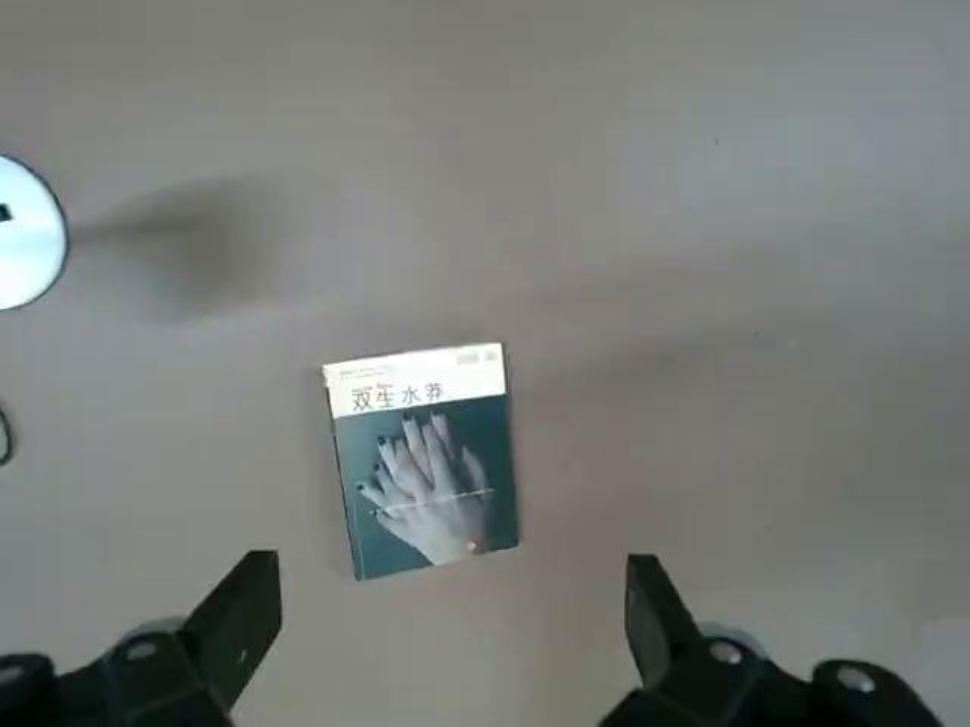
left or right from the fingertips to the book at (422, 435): Left.
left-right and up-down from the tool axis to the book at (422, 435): 6.1 cm left, then 6.0 cm down.
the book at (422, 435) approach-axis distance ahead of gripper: 39.6 cm.
